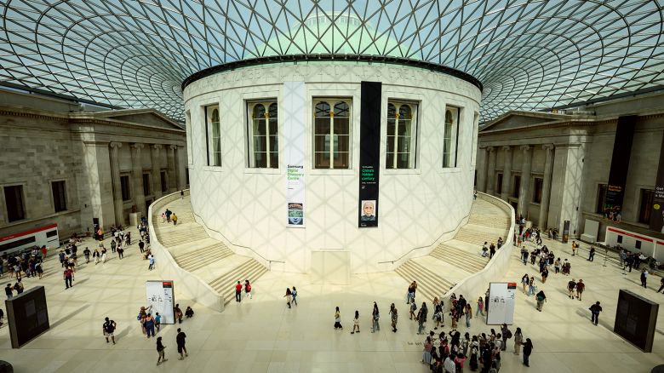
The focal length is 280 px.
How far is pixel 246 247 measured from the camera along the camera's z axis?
67.6 ft

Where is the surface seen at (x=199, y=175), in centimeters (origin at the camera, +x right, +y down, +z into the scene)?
(-1087, -94, 2333)

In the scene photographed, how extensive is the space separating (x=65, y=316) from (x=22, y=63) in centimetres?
2482

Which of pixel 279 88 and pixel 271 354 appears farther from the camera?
pixel 279 88

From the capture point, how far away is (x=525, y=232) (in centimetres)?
2752

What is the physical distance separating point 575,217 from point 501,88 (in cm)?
1845

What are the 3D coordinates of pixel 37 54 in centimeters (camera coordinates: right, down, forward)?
(-2513, -1131, 2427)

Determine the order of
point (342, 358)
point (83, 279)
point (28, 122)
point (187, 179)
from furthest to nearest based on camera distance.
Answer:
point (187, 179) → point (28, 122) → point (83, 279) → point (342, 358)

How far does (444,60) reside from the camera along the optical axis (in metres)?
22.6

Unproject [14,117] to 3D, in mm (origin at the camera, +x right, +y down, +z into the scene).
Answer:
(-24491, -5278, 21875)

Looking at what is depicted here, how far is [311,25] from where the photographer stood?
1914cm

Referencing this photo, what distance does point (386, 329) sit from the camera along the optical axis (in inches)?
512

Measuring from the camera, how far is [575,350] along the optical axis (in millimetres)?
11648

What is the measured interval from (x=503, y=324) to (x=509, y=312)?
1458 millimetres

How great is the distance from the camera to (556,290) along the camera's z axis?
17.0 m

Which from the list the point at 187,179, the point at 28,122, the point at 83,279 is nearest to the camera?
the point at 83,279

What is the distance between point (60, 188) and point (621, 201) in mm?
49685

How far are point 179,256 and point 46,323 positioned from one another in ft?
22.3

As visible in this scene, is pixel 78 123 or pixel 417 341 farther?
pixel 78 123

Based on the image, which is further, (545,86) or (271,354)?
(545,86)

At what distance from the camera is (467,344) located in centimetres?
1088

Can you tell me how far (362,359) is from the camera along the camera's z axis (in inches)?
433

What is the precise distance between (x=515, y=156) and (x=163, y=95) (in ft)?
162
